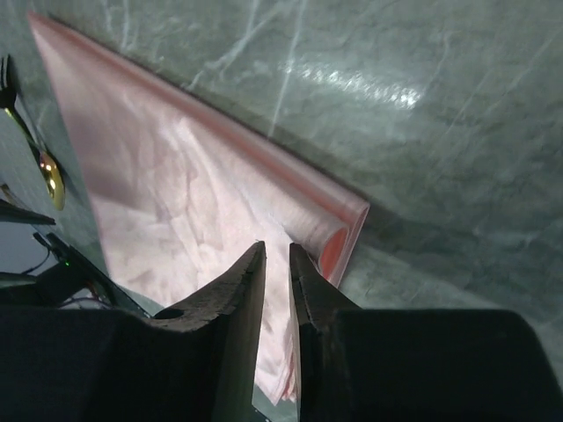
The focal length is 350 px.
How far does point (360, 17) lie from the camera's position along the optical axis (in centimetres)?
10.2

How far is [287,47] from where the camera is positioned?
12.3cm

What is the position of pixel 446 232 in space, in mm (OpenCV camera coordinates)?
(56, 8, 122)

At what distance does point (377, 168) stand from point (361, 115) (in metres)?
0.02

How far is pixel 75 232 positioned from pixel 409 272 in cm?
52.5

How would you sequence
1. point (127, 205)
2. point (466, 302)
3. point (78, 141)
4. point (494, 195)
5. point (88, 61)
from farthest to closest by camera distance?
point (127, 205), point (78, 141), point (88, 61), point (466, 302), point (494, 195)

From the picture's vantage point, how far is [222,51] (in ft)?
0.47

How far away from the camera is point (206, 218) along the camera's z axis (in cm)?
22.4

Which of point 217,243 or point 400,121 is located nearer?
point 400,121

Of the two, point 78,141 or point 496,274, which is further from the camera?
point 78,141

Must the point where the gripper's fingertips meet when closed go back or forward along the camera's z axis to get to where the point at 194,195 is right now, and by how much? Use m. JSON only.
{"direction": "forward", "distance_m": 0.068}

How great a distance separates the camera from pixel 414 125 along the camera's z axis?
0.357 feet

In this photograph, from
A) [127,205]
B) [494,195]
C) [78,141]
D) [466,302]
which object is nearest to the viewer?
[494,195]

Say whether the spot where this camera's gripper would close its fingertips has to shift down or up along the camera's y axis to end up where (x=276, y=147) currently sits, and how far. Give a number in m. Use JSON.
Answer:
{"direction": "up", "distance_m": 0.045}

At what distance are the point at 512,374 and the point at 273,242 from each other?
16.1cm

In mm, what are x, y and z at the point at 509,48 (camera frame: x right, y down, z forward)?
(54, -39, 84)

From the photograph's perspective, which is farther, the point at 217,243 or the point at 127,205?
the point at 127,205

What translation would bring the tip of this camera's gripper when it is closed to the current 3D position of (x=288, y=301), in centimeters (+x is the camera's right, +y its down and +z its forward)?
(0.5, 4.0, 6.9)

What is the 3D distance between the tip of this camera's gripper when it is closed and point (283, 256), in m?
0.04

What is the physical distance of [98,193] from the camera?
11.65 inches

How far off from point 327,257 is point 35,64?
0.29m

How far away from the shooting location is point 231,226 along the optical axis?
0.21m

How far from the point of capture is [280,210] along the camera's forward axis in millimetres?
143

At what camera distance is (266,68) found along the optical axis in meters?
0.13

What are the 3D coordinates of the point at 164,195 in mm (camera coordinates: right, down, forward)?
(-88, -10, 245)

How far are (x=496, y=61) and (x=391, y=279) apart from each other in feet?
0.31
